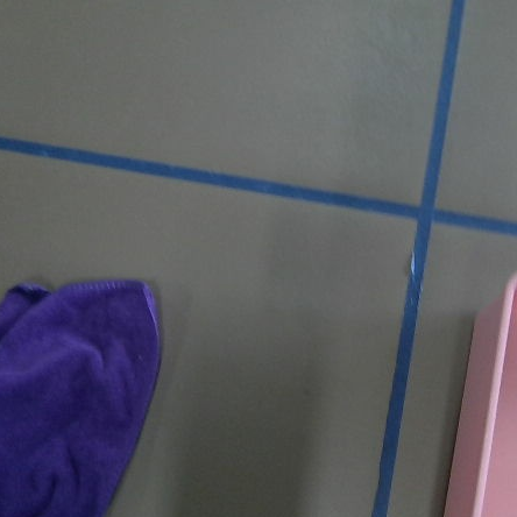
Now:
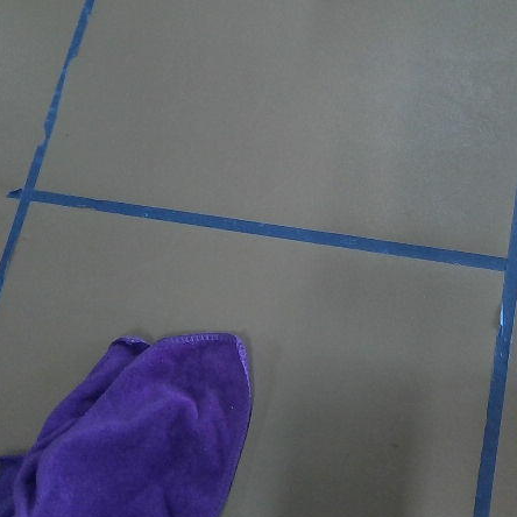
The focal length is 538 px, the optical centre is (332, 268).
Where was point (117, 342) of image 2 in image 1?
[13, 290]
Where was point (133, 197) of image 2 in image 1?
[29, 135]
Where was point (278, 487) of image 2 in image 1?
[188, 435]
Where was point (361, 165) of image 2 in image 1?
[277, 108]
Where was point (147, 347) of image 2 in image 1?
[47, 295]
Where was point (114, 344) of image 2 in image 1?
[11, 291]
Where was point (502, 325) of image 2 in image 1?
[413, 273]
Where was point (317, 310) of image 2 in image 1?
[229, 257]
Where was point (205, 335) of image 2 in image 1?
[110, 283]
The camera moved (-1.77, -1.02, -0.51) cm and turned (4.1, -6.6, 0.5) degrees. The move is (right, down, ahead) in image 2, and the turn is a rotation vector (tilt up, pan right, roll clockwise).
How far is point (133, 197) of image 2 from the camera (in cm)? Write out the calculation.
Same point in image 1: (29, 135)
Lens distortion: small
Corrected for the turn = (29, 135) rotated by (-4.1, 6.6, -0.5) degrees = (109, 184)
Disparity in x = 109 - 133 = -24 px
Pixels from centre = 109 - 332 = -223 px
Depth = (focal length × move right - pixels from centre × move ahead) / disparity = (538 × (-1.77) - (-223) × (-0.51)) / (-24) = (-952.26 - 113.73) / (-24) = -1065.99 / (-24) = 44.4 cm
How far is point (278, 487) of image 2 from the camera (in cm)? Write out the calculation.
Same point in image 1: (188, 435)
Lens distortion: small
Corrected for the turn = (188, 435) rotated by (-4.1, 6.6, -0.5) degrees = (252, 475)
Disparity in x = 252 - 278 = -26 px
Pixels from centre = 252 - 332 = -80 px
Depth = (focal length × move right - pixels from centre × move ahead) / disparity = (538 × (-1.77) - (-80) × (-0.51)) / (-26) = (-952.26 - 40.8) / (-26) = -993.06 / (-26) = 38.2 cm
